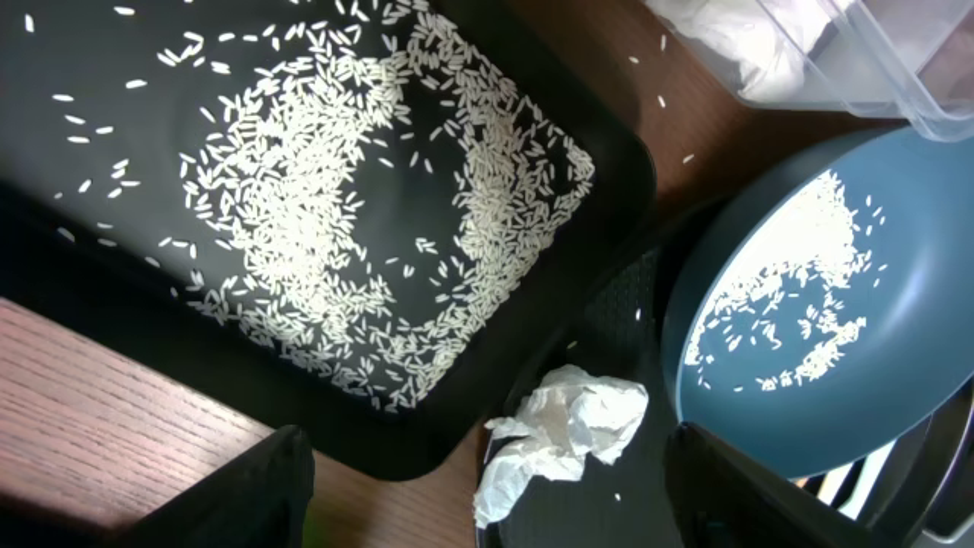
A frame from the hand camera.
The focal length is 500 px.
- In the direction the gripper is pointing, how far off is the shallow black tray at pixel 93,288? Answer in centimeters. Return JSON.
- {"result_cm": 10.2}
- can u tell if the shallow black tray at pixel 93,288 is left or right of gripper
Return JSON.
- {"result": "left"}
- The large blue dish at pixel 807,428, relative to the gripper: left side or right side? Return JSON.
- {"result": "right"}
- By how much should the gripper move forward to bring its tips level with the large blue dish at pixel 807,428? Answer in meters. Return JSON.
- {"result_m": 0.159}
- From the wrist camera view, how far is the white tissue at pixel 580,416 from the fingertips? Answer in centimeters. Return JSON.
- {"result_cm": 15.5}
